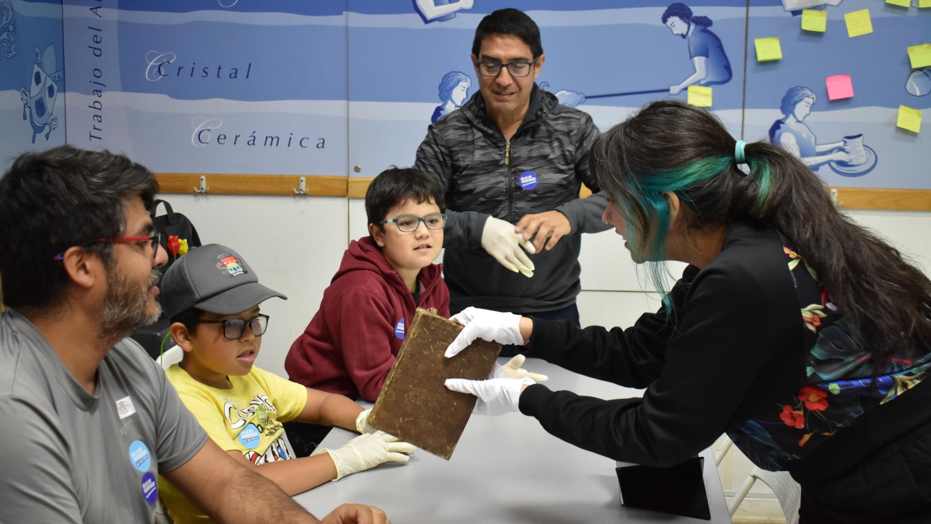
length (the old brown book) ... 0.2 m
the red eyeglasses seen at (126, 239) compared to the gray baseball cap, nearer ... The red eyeglasses
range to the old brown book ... 1.7 m
